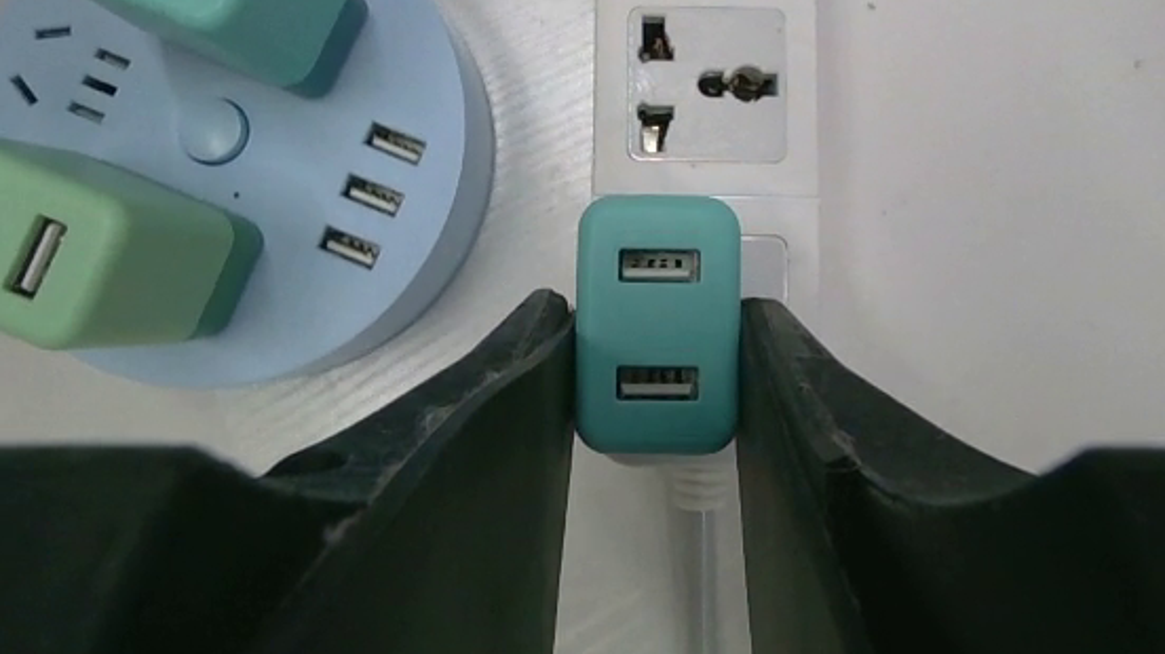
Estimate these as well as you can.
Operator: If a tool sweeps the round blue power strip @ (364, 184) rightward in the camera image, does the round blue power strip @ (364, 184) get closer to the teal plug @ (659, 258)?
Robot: yes
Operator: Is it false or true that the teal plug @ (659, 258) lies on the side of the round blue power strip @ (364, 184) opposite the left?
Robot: true
